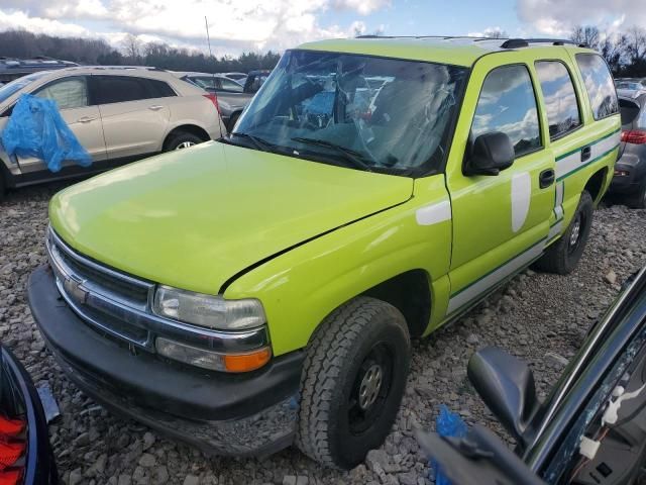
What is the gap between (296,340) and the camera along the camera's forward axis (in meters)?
2.04

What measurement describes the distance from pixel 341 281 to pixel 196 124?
19.6ft

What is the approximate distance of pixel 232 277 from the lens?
75.2 inches

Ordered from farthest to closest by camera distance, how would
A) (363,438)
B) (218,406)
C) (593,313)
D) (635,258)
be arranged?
1. (635,258)
2. (593,313)
3. (363,438)
4. (218,406)

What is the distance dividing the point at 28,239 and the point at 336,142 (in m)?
3.87

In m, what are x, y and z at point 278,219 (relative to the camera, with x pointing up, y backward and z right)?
(0.09, -2.20, -0.18)

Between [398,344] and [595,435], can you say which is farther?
[398,344]

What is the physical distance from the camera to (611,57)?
33562 millimetres

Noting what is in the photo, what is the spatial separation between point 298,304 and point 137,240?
2.27ft

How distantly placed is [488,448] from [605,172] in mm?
4519

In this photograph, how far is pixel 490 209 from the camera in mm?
2957

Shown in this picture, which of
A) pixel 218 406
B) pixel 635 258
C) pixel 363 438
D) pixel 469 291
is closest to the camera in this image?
pixel 218 406

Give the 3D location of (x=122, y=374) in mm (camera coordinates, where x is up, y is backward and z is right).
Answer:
(-497, -2047, -756)

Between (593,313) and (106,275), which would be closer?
(106,275)

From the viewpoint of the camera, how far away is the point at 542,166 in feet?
11.2

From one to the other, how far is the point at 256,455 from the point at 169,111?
6.18m

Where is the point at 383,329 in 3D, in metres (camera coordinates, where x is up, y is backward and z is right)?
(-0.38, -2.34, 0.26)

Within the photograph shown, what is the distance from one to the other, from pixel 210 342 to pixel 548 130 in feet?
8.87

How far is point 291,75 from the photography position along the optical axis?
3455 mm

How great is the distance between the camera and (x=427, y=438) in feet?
3.05

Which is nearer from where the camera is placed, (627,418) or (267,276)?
(627,418)

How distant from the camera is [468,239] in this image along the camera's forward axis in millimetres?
2871

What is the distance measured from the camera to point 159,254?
2.04 meters
